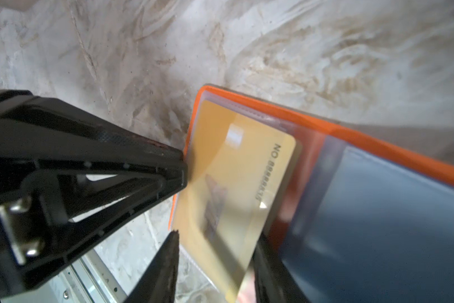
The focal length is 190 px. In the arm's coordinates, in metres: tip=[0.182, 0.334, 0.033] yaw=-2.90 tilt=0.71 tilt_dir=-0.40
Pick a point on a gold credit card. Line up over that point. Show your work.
Gold credit card: at (236, 184)
Going straight down, the gripper lands at: (218, 237)
Gap right in the image ≈ 0.010 m
Gap up in the image ≈ 0.027 m
Image right, in the arm's axes = (cos(yaw), sin(yaw)) = (cos(-2.90), sin(-2.90)) = (-0.971, -0.239)
Image up, in the arm's axes = (-sin(yaw), cos(yaw)) = (0.239, -0.971)
Move = gap right · image right + gap up · image up = 0.010 · (-0.971, -0.239) + 0.027 · (0.239, -0.971) = (-0.003, -0.029) m
New position = tip + move = (0.182, 0.334) + (-0.003, -0.029) = (0.179, 0.305) m
Distance to move = √((-0.003)² + (-0.029)²) = 0.029 m
Lined up before moving (within 0.02 m)? 0.029 ≥ 0.02, so no
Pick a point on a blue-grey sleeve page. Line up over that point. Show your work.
Blue-grey sleeve page: at (387, 228)
Going straight down, the gripper lands at: (218, 237)
Gap right in the image ≈ 0.066 m
Gap up in the image ≈ 0.021 m
Image right, in the arm's axes = (cos(yaw), sin(yaw)) = (cos(-2.90), sin(-2.90)) = (-0.971, -0.239)
Image up, in the arm's axes = (-sin(yaw), cos(yaw)) = (0.239, -0.971)
Move = gap right · image right + gap up · image up = 0.066 · (-0.971, -0.239) + 0.021 · (0.239, -0.971) = (-0.059, -0.036) m
New position = tip + move = (0.182, 0.334) + (-0.059, -0.036) = (0.123, 0.298) m
Distance to move = √((-0.059)² + (-0.036)²) = 0.069 m
Lined up before moving (within 0.02 m)? 0.069 ≥ 0.02, so no
